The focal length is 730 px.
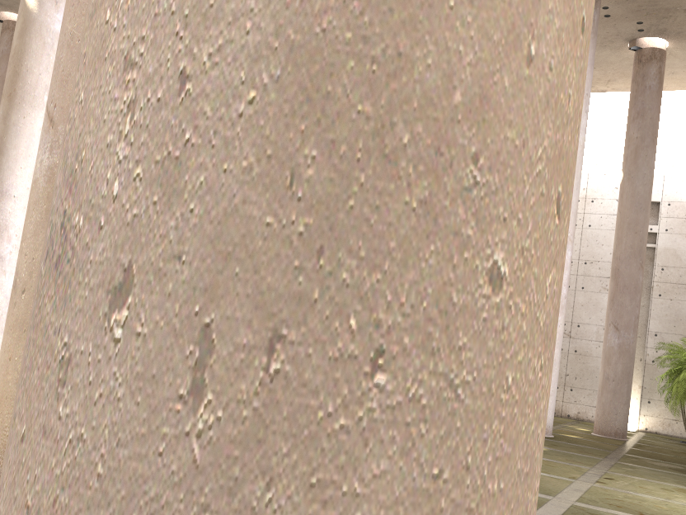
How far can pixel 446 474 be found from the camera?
83 centimetres

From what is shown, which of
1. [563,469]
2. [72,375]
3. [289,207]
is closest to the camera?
[289,207]

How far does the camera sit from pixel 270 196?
31.5 inches

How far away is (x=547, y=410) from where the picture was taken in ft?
3.36

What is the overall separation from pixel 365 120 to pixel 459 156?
120 millimetres

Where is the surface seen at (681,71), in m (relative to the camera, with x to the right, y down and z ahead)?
(9.75, -5.36, 21.55)

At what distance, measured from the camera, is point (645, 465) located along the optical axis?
43.9ft

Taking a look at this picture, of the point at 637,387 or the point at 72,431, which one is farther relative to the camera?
the point at 637,387

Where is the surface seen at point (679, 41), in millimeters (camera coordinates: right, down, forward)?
(8885, -5693, 19748)

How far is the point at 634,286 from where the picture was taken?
62.6 feet

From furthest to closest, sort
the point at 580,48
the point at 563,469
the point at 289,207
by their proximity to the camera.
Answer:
the point at 563,469, the point at 580,48, the point at 289,207

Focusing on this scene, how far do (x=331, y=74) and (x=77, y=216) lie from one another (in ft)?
1.20

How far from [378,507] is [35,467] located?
416 millimetres

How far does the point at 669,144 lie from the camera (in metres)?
24.3

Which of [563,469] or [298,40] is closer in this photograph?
[298,40]

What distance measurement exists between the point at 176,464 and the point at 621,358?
64.4 feet

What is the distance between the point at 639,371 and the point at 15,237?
1942cm

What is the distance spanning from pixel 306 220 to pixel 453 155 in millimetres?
191

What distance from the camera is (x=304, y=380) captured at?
78 cm

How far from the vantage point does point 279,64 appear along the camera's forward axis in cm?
82

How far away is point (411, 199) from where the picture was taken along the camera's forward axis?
822mm

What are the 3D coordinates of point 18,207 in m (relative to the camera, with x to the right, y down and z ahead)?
(-5.34, -0.82, 11.86)

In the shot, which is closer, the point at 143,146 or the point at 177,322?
the point at 177,322
